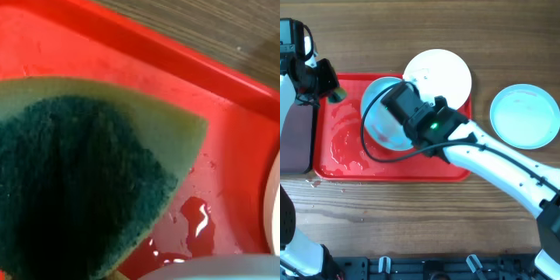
Query: depth from camera for the folded sponge at (61, 182)
Result: 7.1 cm
Query: Where along the depth axis is the point at (140, 253), counting from the camera?
Result: 25.5 cm
Query: Along the viewing direction, how far away is the point at (181, 218)?
Result: 26.5 cm
Query: What distance is the point at (118, 37) from the camera at?
Result: 21.7 cm
